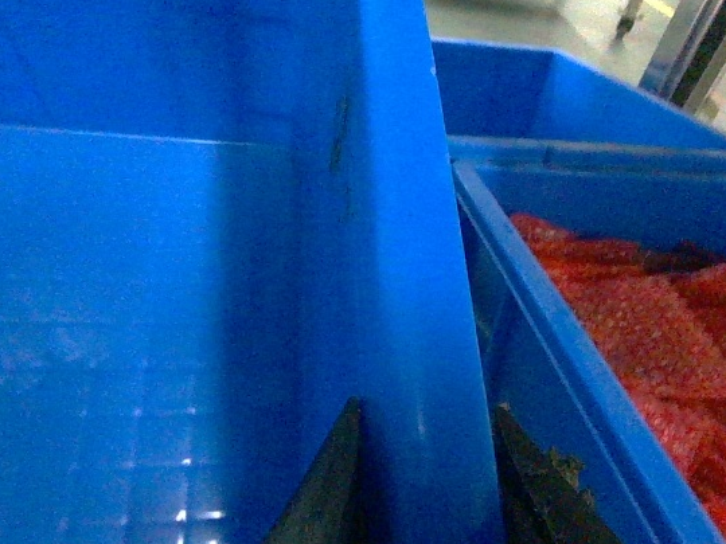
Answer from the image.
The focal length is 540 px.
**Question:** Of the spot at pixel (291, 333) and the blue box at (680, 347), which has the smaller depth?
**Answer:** the spot at pixel (291, 333)

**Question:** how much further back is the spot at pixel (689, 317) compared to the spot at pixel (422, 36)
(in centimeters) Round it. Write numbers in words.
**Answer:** twenty-seven centimetres

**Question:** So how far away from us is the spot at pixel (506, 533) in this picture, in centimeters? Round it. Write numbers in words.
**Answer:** seven centimetres

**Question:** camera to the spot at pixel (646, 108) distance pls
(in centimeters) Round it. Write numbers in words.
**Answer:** seventy-four centimetres

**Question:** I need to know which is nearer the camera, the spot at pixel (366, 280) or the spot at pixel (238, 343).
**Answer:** the spot at pixel (366, 280)

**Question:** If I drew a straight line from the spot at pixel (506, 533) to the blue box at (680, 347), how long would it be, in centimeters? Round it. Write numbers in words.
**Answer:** thirty-seven centimetres

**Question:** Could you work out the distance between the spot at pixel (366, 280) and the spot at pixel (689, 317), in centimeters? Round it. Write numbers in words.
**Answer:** thirty-nine centimetres

